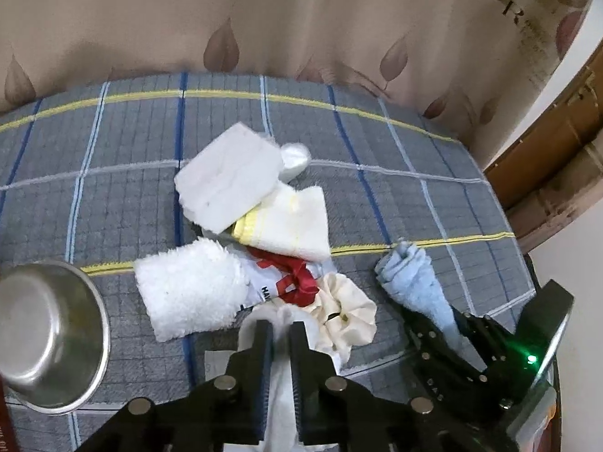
A gripper closing on the white folded block at (225,177) needs an opening of about 0.076 m.
Comparing how far the thin white cloth at (279,412) and the white folded block at (225,177) are from the camera, the nearer is the thin white cloth.
The steel bowl at (48,335) has a depth from the camera of 0.127 m.
In this photo, of the red ribbon bow at (298,281) and the fluffy white towel at (189,285), the more distant one is the red ribbon bow.
